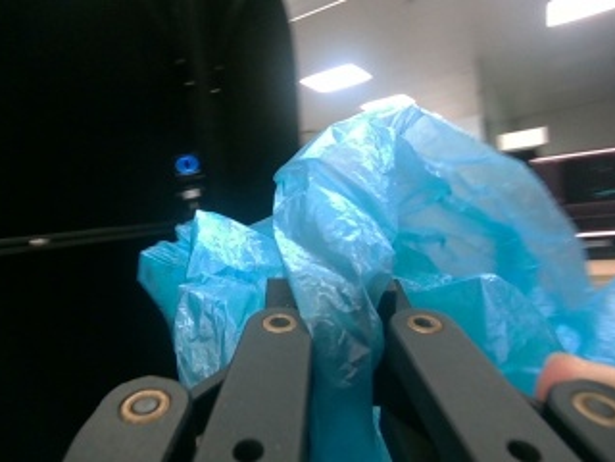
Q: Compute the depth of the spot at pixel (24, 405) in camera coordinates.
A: 103.8 centimeters
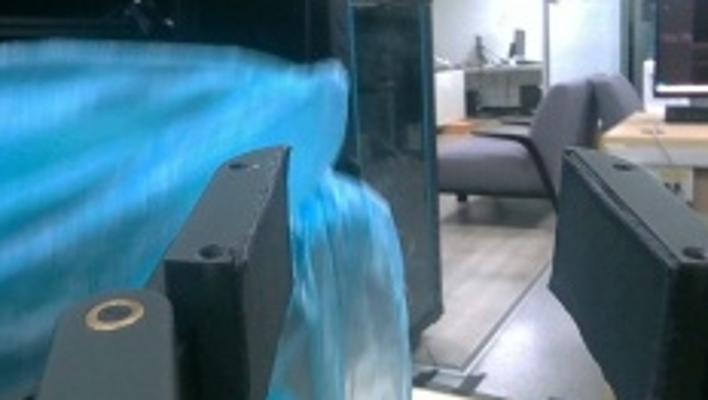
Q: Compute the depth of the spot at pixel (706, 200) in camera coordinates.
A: 147.6 centimeters
